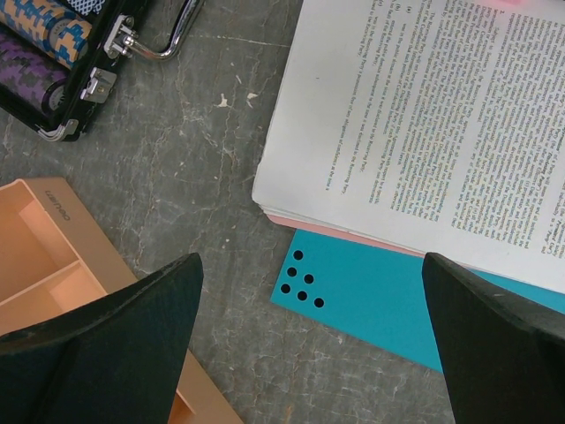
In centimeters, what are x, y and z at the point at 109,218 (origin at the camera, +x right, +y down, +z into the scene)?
(-15.8, 0.6, 36.5)

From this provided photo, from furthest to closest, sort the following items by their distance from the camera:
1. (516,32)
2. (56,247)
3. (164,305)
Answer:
(56,247)
(516,32)
(164,305)

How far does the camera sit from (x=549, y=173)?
0.866ft

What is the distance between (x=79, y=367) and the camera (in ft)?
0.25

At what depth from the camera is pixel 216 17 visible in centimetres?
31.7

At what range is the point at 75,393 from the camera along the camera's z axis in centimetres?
7.4

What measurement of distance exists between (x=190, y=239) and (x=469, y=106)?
0.840 feet

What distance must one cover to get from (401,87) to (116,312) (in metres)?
0.26

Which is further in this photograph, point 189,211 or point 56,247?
point 56,247

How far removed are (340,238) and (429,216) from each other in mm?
71

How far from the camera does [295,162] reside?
302mm

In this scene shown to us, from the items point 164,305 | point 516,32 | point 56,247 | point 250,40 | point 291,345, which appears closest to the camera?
point 164,305

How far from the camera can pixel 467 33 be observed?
10.55 inches

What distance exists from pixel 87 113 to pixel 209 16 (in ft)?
0.42

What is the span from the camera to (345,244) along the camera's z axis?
304 millimetres

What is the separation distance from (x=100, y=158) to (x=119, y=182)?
0.091 feet

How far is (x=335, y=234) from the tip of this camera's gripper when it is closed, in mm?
159

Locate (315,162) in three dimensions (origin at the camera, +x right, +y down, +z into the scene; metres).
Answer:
(0.027, -0.039, 0.299)

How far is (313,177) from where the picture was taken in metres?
0.30

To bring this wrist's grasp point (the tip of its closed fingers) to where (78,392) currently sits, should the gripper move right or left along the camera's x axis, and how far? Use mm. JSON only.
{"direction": "left", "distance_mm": 50}

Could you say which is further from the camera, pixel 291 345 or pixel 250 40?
pixel 291 345

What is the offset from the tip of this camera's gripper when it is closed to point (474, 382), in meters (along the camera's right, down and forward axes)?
(0.039, 0.026, -0.053)

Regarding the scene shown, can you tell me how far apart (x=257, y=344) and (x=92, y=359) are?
0.940 feet

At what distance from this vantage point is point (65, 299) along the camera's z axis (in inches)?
14.08

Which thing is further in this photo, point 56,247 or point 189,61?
point 56,247

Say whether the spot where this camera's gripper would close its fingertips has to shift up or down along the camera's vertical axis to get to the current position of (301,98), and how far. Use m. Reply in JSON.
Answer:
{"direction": "up", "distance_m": 0.107}

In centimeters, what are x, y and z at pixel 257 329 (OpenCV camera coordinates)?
(-2.2, 10.6, 34.8)
